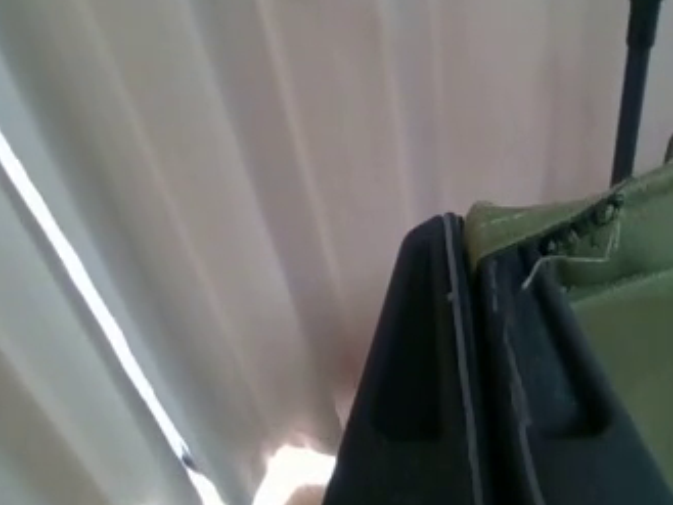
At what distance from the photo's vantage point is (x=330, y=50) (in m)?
0.713

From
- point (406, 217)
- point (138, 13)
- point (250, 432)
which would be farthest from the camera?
point (250, 432)

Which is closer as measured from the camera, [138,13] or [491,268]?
[491,268]

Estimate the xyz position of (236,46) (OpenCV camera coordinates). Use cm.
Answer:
(-9.6, -20.0, 66.5)

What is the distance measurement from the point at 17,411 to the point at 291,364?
344 millimetres

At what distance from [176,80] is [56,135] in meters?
0.119

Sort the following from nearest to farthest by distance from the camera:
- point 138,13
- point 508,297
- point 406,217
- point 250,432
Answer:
point 508,297
point 138,13
point 406,217
point 250,432

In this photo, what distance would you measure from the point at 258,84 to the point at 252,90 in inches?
0.46

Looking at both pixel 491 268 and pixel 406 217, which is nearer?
pixel 491 268

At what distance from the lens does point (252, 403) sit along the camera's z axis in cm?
100.7

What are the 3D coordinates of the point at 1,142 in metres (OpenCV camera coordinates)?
(-0.290, -0.096, 0.618)

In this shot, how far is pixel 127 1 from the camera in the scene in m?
0.610

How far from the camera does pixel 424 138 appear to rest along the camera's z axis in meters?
0.811

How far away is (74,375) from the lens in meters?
0.834

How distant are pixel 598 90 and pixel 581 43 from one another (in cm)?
8.5

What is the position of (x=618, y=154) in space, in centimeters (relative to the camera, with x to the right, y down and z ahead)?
(29.4, -10.4, 67.5)

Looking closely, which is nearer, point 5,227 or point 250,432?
point 5,227

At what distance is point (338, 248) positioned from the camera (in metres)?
0.890

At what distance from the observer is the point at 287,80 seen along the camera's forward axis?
0.732 metres

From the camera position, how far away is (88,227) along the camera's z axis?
2.301 feet

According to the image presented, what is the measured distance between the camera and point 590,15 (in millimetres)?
808

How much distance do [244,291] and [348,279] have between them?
6.01 inches

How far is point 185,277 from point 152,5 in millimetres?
321
